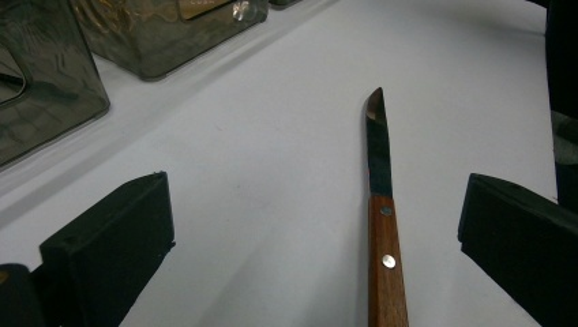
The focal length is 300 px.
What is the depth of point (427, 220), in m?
0.162
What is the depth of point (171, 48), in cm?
20.5
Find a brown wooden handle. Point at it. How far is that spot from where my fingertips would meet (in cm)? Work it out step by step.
Where the fingertips would meet: at (314, 183), depth ≈ 11.4 cm
Brown wooden handle: at (387, 309), depth ≈ 11.5 cm
Ahead = object depth - fingertip depth = 11.5 - 11.4 = 0.1 cm
Right of the fingertips ≈ 2.9 cm
Down from the fingertips ≈ 5.0 cm
Total distance = √(ahead² + right² + down²) = √(0.1² + 2.9² + 5.0²) = 5.8 cm
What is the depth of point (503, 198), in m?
0.071
